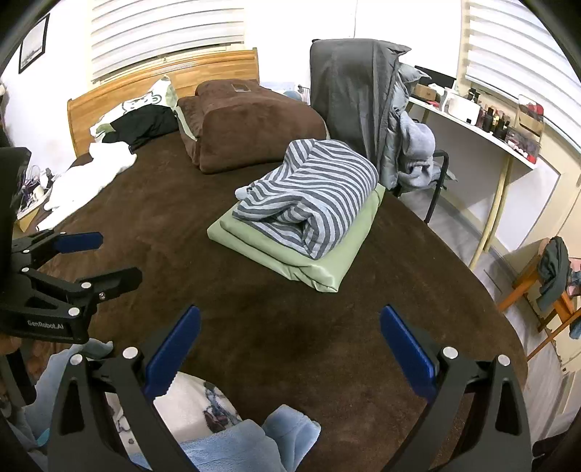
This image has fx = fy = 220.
point (291,352) distance from lens - 31.2 cm
distant one of point (274,303), point (284,422) - point (274,303)
depth diff point (473,243) - point (354,274) - 66.6 cm
